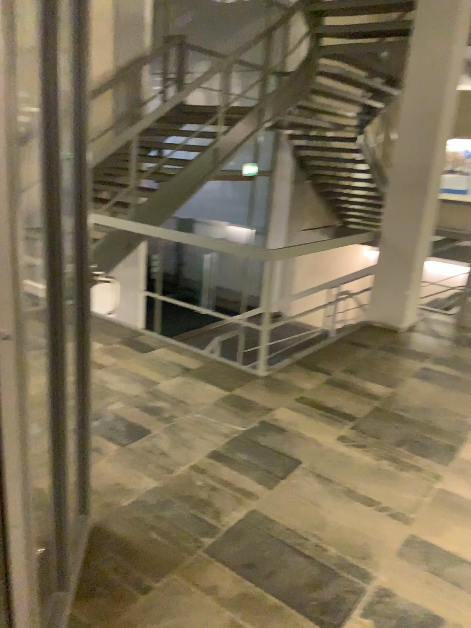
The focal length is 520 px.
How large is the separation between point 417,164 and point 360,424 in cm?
264

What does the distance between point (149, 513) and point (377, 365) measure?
94.9 inches

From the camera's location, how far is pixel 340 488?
2475mm

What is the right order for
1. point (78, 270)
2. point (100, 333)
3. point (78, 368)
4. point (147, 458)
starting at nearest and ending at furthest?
point (78, 270) → point (78, 368) → point (147, 458) → point (100, 333)

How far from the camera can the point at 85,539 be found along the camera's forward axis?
6.46 ft

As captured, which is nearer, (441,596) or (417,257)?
(441,596)

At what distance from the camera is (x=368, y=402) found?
3.41 meters

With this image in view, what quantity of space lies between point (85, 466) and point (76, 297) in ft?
2.35

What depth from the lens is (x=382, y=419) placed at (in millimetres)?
3186

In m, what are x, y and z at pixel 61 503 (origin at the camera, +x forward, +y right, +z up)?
(1.42, -0.47, -0.53)

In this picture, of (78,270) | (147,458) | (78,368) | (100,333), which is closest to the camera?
(78,270)

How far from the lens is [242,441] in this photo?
2826 mm

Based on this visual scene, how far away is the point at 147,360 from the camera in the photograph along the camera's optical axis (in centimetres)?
374

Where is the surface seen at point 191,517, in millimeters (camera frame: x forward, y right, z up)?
(2193, -182, -885)

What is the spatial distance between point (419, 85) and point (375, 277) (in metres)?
1.68

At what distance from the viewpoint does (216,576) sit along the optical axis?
1.89 m

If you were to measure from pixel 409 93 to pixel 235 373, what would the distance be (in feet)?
9.33

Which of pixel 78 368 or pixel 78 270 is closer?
pixel 78 270

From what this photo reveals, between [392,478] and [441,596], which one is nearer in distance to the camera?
[441,596]

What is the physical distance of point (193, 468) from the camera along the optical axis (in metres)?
2.55

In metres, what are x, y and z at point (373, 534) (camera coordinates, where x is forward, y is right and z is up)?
(2.18, 0.58, -0.95)

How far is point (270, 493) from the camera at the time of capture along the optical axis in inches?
94.5

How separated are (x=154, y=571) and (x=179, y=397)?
4.71 ft
